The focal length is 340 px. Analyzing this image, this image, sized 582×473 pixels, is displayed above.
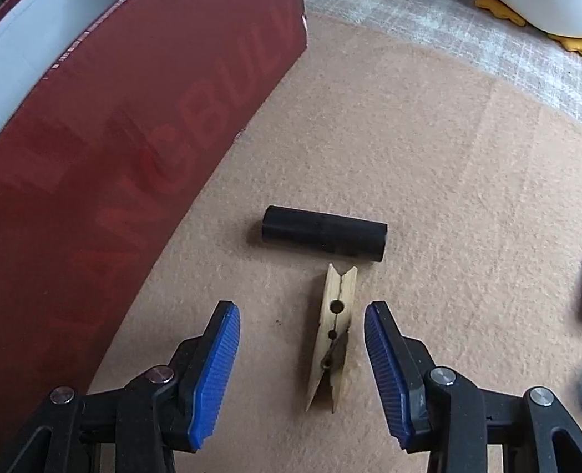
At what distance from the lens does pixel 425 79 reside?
172 mm

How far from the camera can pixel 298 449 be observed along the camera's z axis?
0.12 metres

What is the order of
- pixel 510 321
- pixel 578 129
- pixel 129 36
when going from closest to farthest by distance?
pixel 129 36 < pixel 510 321 < pixel 578 129

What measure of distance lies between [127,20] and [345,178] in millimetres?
116

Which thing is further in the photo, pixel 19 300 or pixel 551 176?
pixel 551 176

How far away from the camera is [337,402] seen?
0.405ft

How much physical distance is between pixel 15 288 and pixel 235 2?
0.14 metres

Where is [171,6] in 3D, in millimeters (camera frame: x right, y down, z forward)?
(-42, -78, 93)

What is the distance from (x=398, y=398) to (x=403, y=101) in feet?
0.50

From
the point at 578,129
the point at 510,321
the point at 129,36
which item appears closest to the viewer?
the point at 129,36

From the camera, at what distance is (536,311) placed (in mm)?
125

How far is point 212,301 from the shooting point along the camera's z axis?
0.15 meters

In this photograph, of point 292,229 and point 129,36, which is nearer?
point 129,36

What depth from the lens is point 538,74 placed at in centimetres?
16.6

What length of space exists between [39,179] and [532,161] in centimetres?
21.6

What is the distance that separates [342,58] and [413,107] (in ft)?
0.18

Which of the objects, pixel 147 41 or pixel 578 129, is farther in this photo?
pixel 578 129

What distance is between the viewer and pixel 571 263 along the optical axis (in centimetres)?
12.7

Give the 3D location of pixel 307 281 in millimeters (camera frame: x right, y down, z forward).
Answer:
(7, 19, 147)

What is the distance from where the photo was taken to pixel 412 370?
0.08 metres

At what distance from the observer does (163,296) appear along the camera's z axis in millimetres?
154

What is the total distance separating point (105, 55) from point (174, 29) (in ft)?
0.10

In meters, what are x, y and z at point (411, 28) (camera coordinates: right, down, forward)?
(0.081, -0.140, 0.191)
